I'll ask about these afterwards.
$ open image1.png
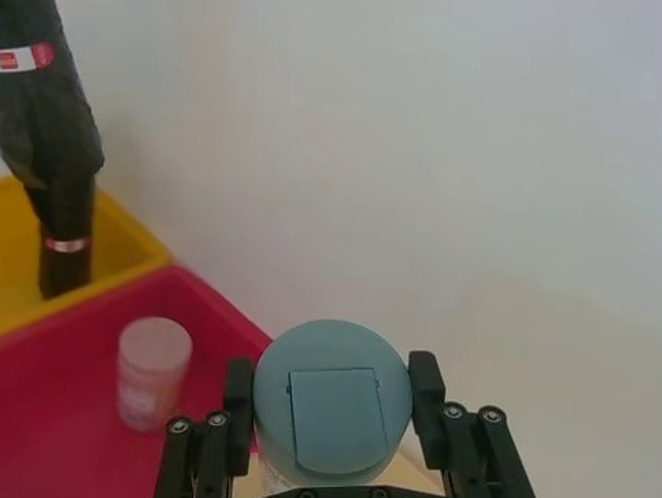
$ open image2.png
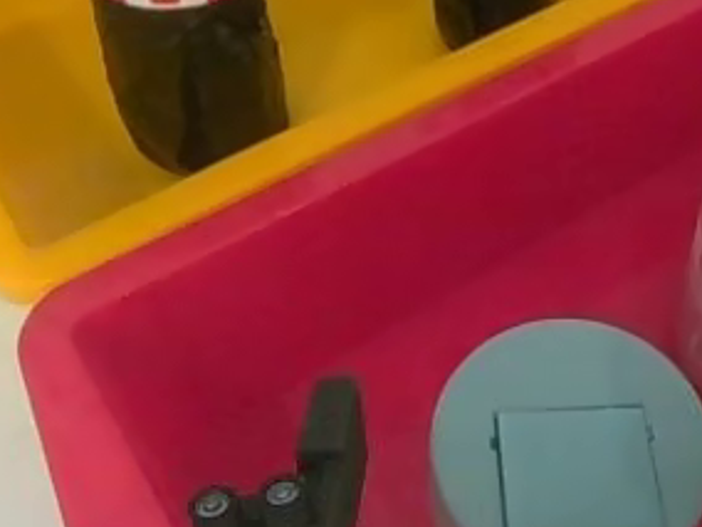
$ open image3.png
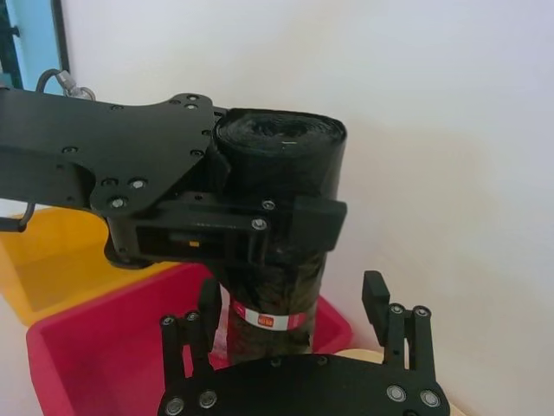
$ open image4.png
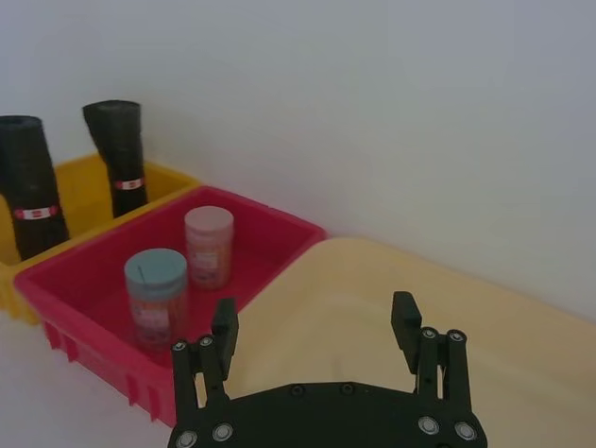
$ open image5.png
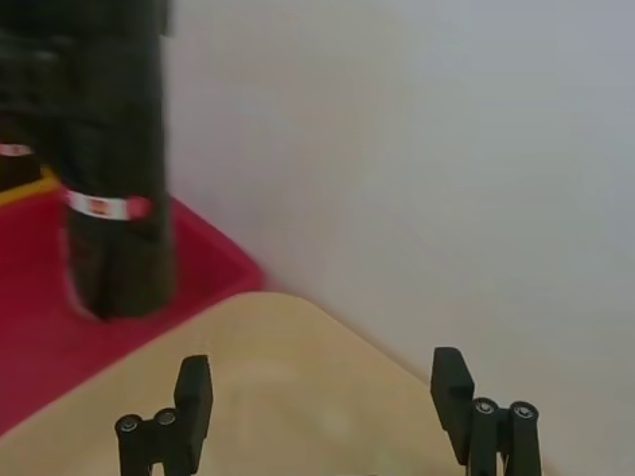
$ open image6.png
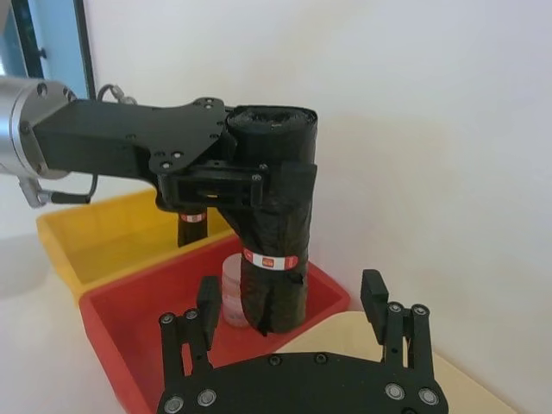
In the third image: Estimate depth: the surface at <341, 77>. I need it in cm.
roughly 29.1 cm
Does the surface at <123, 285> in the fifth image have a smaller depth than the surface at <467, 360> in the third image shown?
yes
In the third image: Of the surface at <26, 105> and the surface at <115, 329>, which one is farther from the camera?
the surface at <115, 329>
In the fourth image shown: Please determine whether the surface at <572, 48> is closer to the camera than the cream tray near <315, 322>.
yes
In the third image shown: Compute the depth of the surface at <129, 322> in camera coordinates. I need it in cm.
roughly 34.7 cm
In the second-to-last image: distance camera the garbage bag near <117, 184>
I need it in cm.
roughly 19.7 cm
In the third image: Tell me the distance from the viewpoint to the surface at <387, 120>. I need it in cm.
roughly 27.1 cm
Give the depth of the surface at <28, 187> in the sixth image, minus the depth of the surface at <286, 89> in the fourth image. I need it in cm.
-17.2 cm
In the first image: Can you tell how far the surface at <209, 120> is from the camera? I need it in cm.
roughly 39.7 cm
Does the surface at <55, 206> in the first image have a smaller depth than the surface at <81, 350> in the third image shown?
no
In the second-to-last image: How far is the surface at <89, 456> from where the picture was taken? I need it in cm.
roughly 30.8 cm
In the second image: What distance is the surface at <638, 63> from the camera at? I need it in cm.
roughly 24.7 cm
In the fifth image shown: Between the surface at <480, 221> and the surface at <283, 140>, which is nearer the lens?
the surface at <480, 221>
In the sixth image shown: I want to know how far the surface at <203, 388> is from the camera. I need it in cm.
roughly 10.1 cm
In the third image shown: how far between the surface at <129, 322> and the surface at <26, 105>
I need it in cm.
roughly 26.0 cm
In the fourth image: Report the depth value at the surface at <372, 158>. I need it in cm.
roughly 36.9 cm
